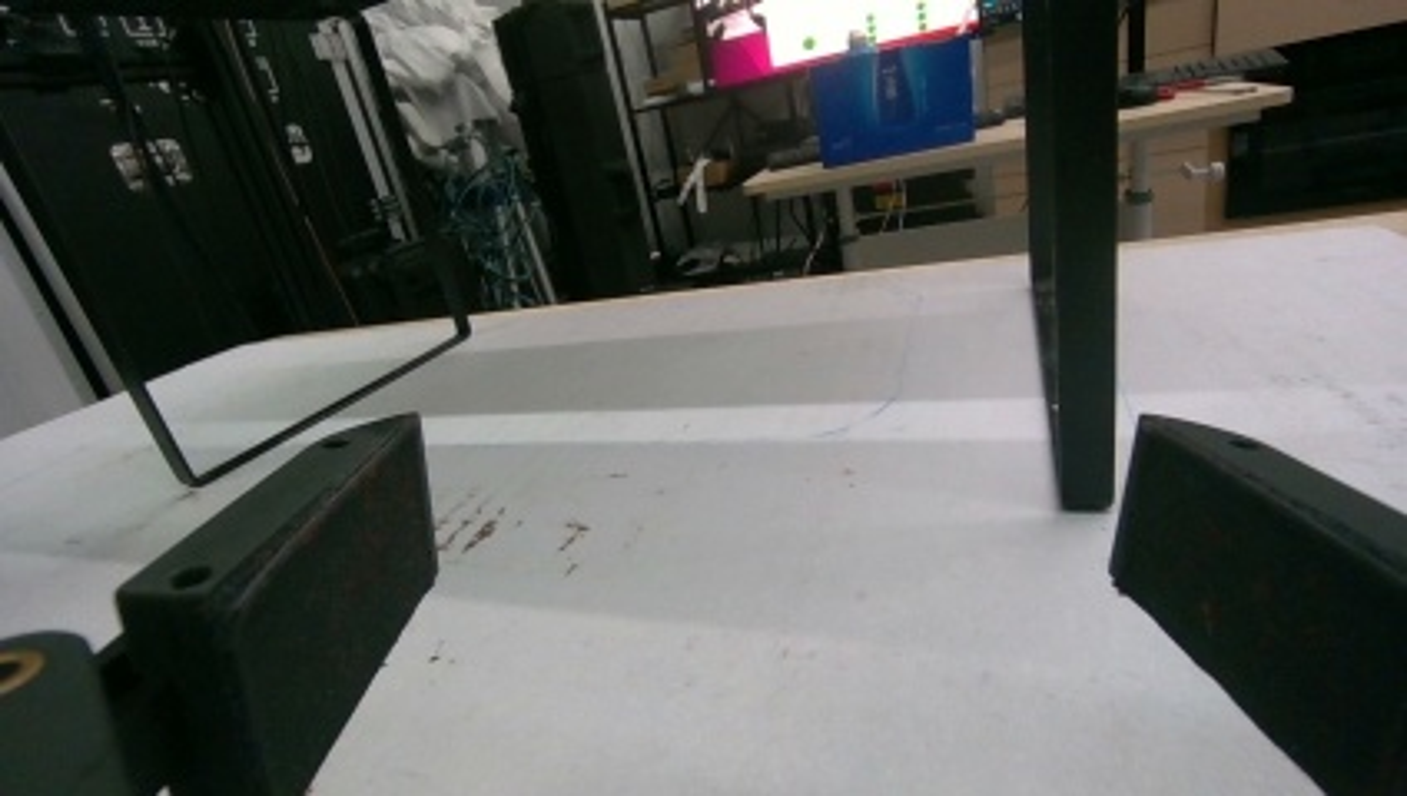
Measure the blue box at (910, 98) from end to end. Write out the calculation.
Real size ≈ 24.4 cm
Endpoints: (814, 114), (972, 89)
Size in the image = √((972 − 814)² + (114 − 89)²) = 160 px
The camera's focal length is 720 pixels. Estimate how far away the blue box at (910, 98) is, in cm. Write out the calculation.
Depth = focal length × real size / size in the image = 720 × 24.4 / 160 = 109.8 cm
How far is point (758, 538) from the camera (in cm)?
19.8
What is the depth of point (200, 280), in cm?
139.3
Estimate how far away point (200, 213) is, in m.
1.345
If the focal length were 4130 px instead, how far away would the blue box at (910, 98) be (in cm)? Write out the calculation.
Depth = focal length × real size / size in the image = 4130 × 24.4 / 160 = 629.8 cm
